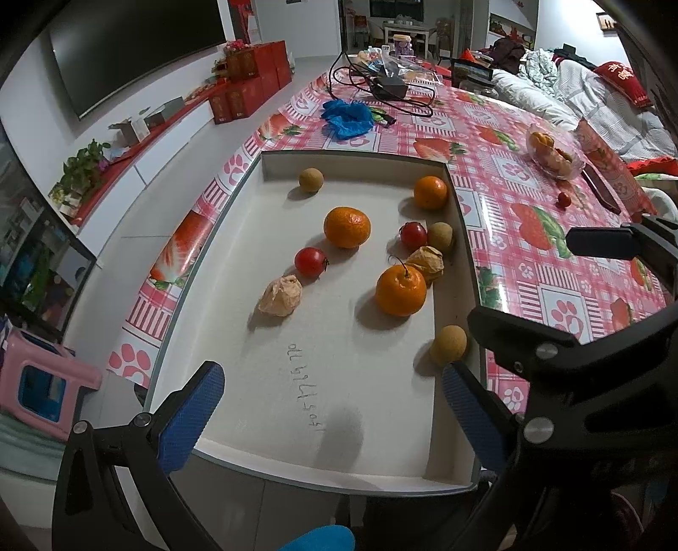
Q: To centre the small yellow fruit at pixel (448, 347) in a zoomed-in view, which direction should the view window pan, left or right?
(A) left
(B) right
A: (B)
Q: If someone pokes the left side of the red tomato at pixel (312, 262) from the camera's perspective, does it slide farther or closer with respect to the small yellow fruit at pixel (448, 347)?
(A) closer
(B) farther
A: (A)
